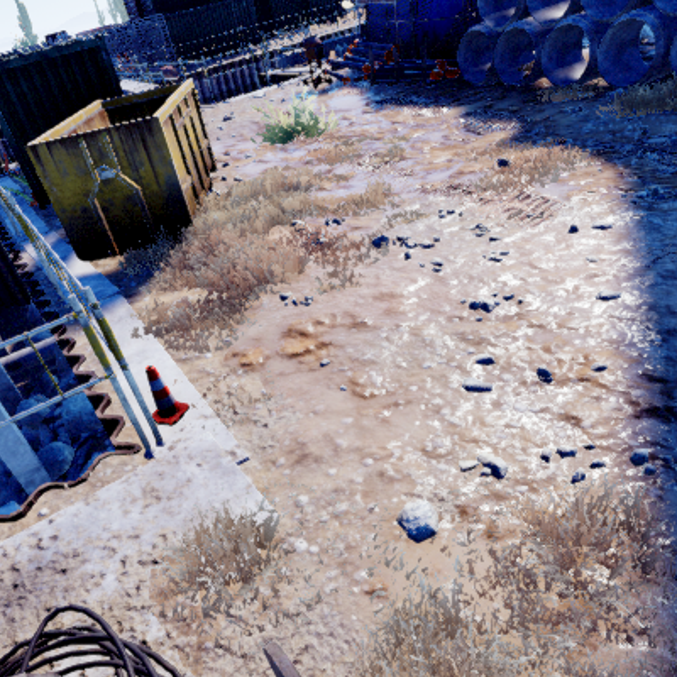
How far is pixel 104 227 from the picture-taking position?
795cm

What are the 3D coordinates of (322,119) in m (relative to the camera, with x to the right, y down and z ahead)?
(-0.44, -5.19, 13.90)

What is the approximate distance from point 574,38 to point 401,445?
473 inches

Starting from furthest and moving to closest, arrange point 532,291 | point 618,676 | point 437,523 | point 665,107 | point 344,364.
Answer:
point 665,107 > point 532,291 > point 344,364 > point 437,523 > point 618,676

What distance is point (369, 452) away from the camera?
12.4ft

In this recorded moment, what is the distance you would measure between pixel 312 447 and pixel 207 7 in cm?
3586

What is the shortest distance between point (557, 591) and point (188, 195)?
7.66 m

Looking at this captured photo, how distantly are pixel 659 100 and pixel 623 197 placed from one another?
3982 mm

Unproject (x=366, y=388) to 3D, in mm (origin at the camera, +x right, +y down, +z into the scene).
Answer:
(223, 437, 4490)

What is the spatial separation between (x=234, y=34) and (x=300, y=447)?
3626 cm

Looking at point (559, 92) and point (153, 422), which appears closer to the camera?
point (153, 422)

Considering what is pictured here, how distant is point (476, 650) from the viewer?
2466 mm

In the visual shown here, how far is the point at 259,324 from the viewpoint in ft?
18.5

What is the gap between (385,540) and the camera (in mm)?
3062

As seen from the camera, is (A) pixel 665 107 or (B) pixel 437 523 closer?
(B) pixel 437 523

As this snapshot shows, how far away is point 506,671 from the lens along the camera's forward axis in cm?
226

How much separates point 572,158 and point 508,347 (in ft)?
16.5

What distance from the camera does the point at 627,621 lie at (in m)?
2.42

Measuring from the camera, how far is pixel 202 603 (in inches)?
108

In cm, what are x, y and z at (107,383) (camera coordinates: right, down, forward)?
(-232, 47, 529)

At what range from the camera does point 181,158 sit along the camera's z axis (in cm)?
863

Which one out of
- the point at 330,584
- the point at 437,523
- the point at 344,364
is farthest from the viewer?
the point at 344,364
